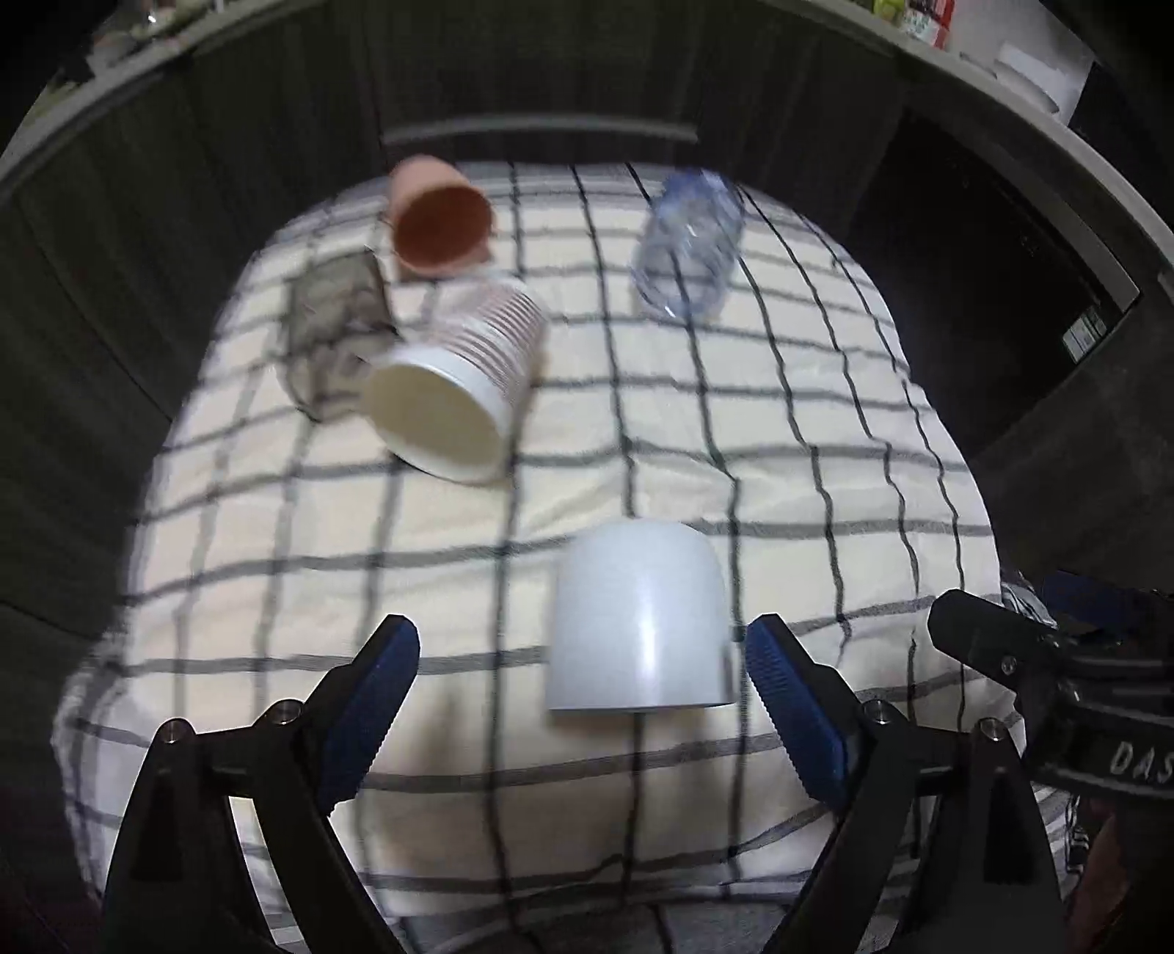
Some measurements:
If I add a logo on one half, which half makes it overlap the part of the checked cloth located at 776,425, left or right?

Right

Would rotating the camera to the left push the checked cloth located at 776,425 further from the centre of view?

Yes

